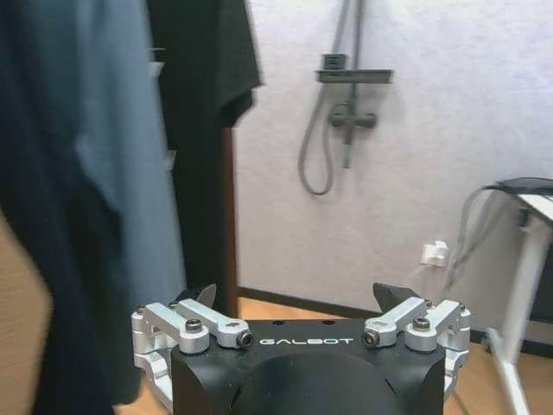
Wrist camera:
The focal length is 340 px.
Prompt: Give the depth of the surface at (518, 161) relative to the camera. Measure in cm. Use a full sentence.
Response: Measured from the camera, the surface at (518, 161) is 123.6 cm away.

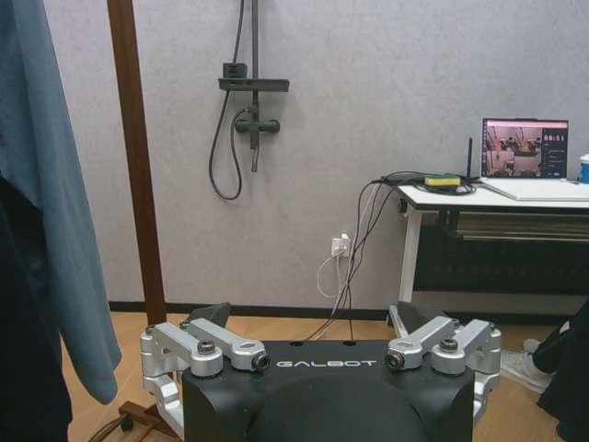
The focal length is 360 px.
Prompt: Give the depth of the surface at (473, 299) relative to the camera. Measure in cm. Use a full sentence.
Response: Measured from the camera, the surface at (473, 299) is 175.0 cm away.

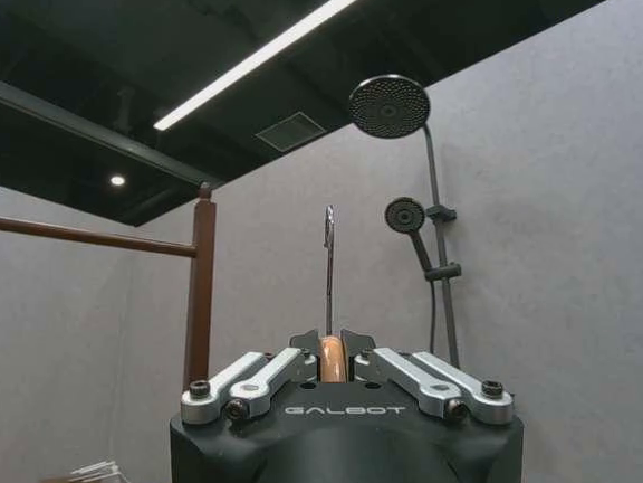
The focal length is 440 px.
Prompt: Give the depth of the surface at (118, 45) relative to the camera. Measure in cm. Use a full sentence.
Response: Measured from the camera, the surface at (118, 45) is 326.9 cm away.

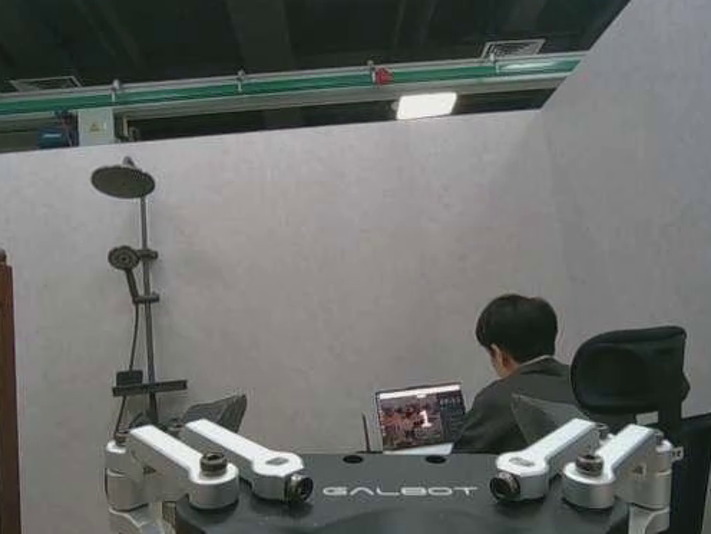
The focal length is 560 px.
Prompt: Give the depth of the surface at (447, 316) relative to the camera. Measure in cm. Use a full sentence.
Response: Measured from the camera, the surface at (447, 316) is 236.3 cm away.

